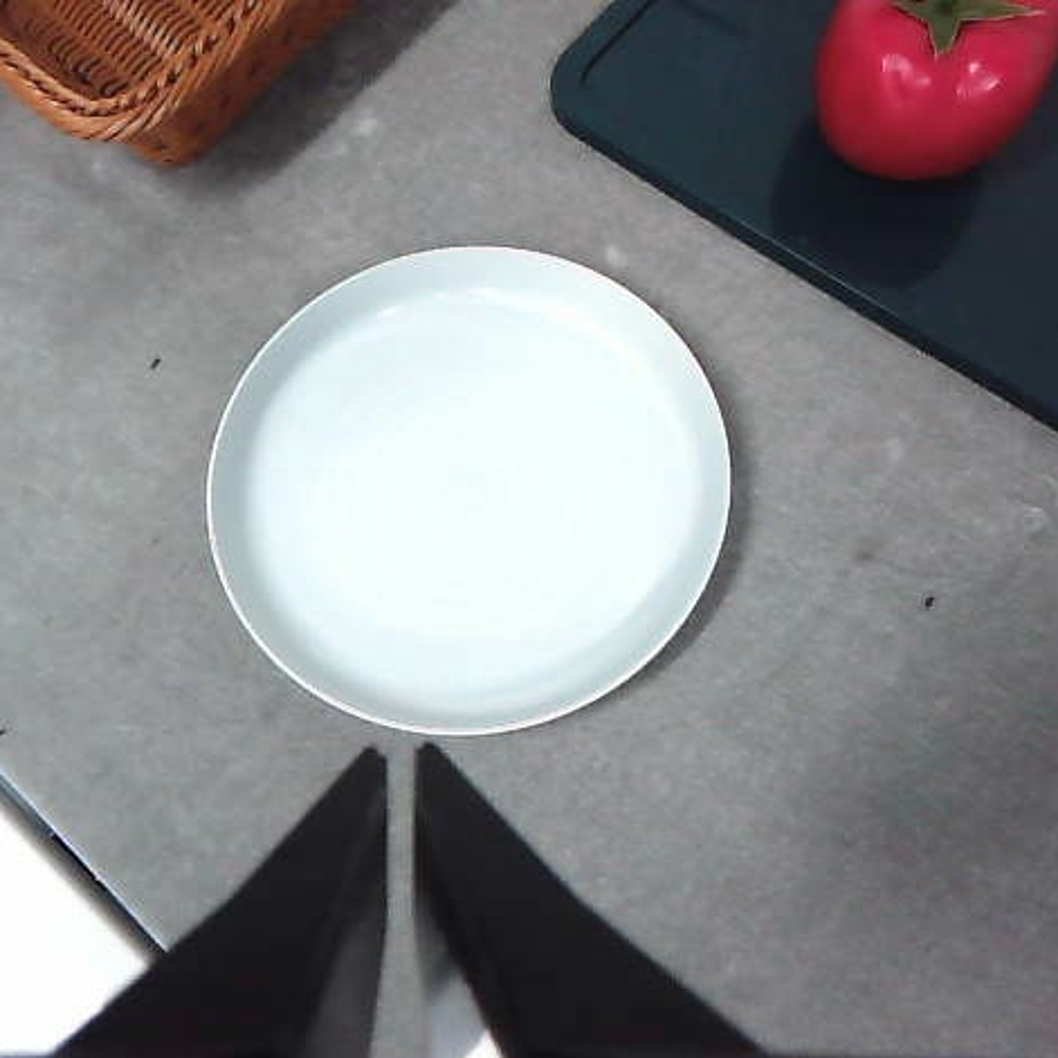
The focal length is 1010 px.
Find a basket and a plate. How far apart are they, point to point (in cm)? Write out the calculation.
Basket: at (156, 77), depth ≈ 38.0 cm
Plate: at (470, 477), depth ≈ 37.4 cm
Gap across the image ≈ 19.0 cm
Depth gap = 38.0 - 37.4 = 0.6 cm
Straight-line distance = √(gap across the image² + depth gap²) = √(19.0² + 0.6²) = 19.0 cm
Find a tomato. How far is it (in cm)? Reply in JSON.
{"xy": [928, 84], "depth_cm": 32.9}
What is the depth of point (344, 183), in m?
0.429
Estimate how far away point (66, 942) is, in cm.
34.4
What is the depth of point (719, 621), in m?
0.346
